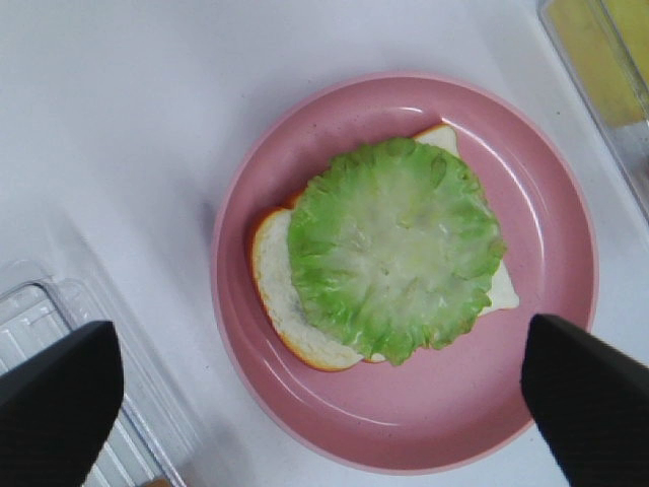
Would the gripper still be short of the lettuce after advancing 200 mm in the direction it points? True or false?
false

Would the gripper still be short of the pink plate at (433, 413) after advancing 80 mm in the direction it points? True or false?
true

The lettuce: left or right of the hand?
right

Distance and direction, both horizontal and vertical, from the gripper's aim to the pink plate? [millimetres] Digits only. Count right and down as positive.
(65, 133)

